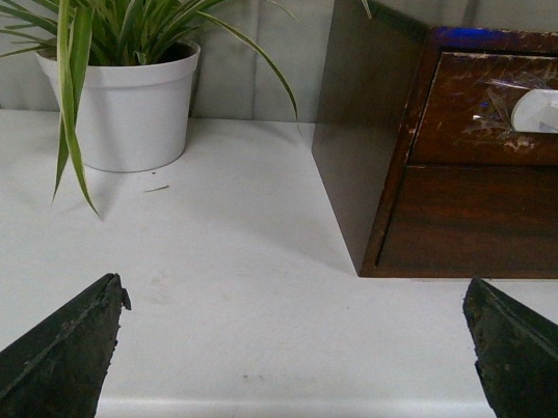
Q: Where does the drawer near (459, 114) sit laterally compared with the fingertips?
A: right by 127 millimeters
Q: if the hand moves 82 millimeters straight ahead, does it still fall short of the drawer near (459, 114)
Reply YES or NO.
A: YES
